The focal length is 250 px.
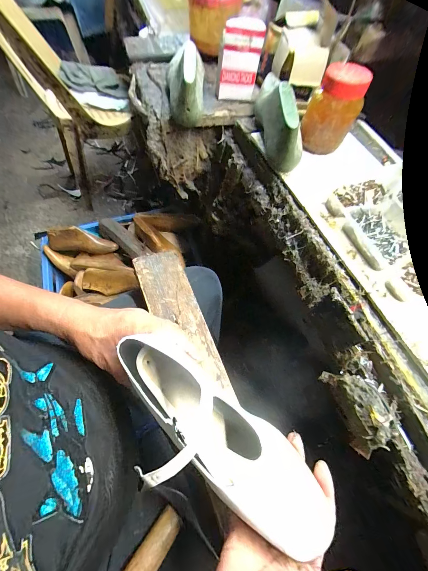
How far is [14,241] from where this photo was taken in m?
1.15

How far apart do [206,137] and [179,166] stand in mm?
87

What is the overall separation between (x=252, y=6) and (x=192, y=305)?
777 millimetres

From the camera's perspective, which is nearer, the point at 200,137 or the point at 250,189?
the point at 250,189

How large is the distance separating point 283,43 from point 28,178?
135.0 cm

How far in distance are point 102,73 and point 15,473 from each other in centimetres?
132.4

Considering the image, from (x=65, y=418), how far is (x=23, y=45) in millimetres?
962

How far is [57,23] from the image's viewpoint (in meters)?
1.30

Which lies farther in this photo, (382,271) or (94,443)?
(382,271)

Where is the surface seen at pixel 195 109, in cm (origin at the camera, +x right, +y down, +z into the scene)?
(-3.4, -31.8, 44.7)

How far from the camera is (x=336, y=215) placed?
0.39m

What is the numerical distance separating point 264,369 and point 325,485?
27.43 inches

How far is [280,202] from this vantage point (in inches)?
16.78

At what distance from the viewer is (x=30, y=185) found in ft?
4.12

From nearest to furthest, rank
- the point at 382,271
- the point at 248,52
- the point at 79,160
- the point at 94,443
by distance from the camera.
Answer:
the point at 94,443
the point at 382,271
the point at 248,52
the point at 79,160

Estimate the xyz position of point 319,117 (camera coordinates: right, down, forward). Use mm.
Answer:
(173, -273, 403)

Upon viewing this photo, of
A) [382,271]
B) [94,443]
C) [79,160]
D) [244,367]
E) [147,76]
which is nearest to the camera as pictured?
[94,443]

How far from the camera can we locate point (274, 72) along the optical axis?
494 mm

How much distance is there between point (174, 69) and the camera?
18.88 inches

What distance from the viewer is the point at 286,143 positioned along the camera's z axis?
37.7cm

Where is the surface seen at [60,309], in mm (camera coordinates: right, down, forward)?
(-191, 30, 307)

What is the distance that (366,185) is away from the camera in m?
0.40

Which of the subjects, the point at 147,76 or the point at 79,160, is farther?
the point at 79,160
